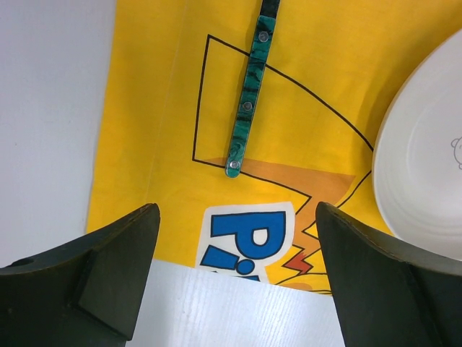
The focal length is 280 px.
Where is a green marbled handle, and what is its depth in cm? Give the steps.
Pixel: (265, 24)
Endpoints: (230, 177), (267, 16)
Size in pixels = √((267 − 230)² + (177 − 16)²) = 165 px
Physical size ≈ 11.5 cm
Depth = focal length × physical size / size in pixels = 280 × 11.5 / 165 = 19.5 cm
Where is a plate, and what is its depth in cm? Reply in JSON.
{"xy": [417, 153], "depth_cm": 22.6}
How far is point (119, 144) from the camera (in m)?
0.216
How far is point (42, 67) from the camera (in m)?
0.194
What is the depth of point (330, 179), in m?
0.234
